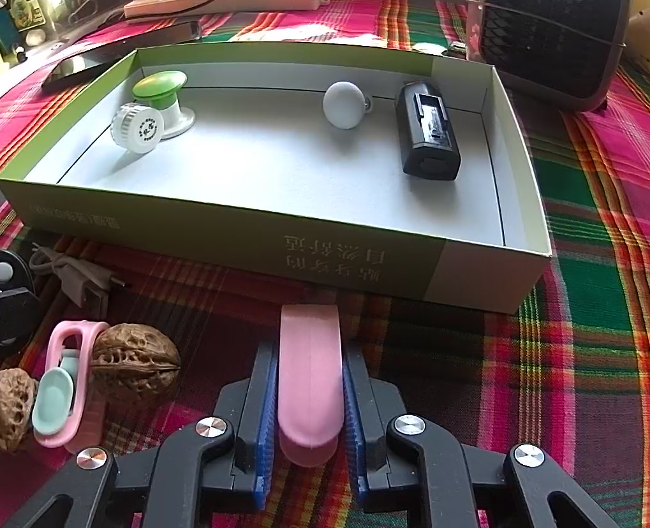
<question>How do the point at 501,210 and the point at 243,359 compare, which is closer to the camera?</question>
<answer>point at 243,359</answer>
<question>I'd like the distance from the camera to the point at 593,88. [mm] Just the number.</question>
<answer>206</answer>
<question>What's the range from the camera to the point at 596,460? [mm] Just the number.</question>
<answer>102</answer>
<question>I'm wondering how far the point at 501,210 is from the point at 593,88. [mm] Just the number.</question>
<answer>149</answer>
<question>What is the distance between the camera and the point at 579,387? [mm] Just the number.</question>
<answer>119</answer>
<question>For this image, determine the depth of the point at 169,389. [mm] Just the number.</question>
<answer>110</answer>
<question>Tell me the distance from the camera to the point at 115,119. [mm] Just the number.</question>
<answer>181</answer>
